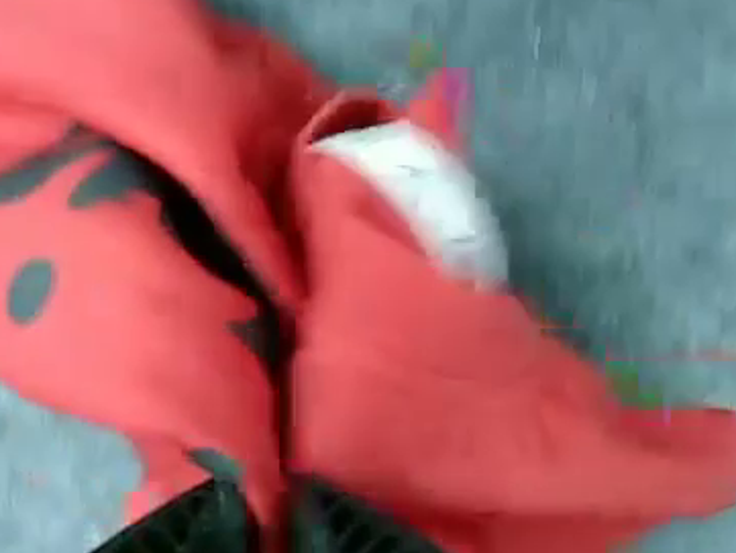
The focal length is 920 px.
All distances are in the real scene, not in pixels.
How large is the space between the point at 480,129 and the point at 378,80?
3.0 cm

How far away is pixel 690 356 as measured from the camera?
269 millimetres

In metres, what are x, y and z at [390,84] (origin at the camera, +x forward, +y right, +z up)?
(0.254, 0.006, 0.051)

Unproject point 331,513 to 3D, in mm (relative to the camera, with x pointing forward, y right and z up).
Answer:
(120, -5, -31)

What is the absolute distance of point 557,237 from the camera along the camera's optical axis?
262mm

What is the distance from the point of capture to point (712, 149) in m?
0.263

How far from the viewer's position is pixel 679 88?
261 millimetres

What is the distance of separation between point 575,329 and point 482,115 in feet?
0.212

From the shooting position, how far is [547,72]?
0.842 feet

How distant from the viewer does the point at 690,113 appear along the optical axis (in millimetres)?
262

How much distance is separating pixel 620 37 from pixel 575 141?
0.029 metres

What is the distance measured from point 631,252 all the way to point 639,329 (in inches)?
0.86

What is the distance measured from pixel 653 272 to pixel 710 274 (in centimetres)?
1.6

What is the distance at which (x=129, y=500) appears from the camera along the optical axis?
0.258 metres

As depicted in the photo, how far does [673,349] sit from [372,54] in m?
0.117

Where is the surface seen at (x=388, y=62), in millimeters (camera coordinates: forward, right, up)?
(253, 5, 57)

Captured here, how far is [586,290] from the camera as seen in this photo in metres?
0.264

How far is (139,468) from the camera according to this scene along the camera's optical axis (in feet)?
0.846
